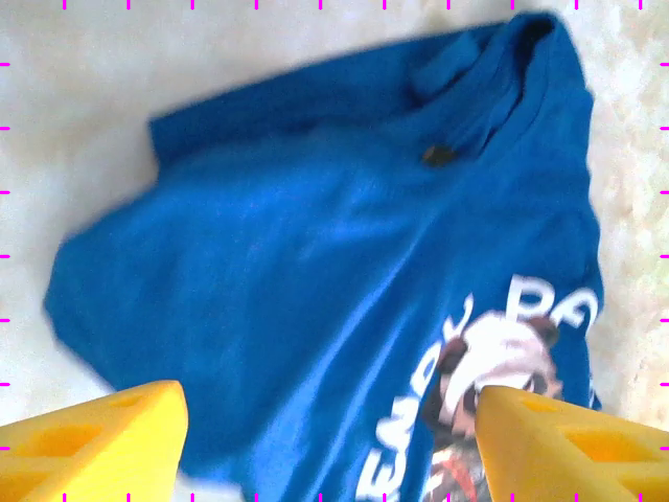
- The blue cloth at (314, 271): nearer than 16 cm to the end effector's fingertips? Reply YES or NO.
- YES
